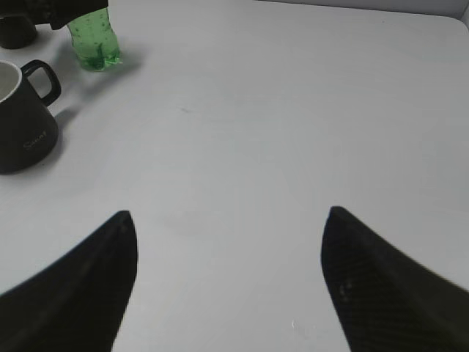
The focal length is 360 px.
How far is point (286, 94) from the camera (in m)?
0.477
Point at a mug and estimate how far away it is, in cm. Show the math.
Position in the image: (25, 124)
Endpoints: (30, 61), (30, 166)
Apparent size = 166 - 61 = 105 px
Actual size ≈ 11.7 cm
Depth = focal length × actual size / apparent size = 360 × 11.7 / 105 = 40.1 cm
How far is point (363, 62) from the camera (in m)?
0.521
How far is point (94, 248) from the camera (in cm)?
9.2
